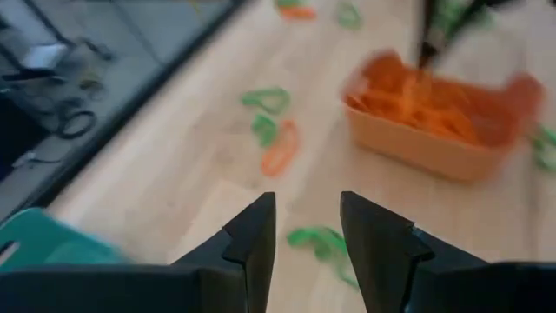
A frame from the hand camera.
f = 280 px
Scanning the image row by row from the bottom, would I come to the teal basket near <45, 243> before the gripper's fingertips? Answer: Yes
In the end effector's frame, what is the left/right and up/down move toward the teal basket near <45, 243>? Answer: Left 25.8 cm; down 12.8 cm
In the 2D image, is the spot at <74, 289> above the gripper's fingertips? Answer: No
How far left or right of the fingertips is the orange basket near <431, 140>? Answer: Right 11.2 cm
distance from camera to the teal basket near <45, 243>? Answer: 29.3 cm
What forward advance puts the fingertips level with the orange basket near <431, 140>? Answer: 12.2 cm
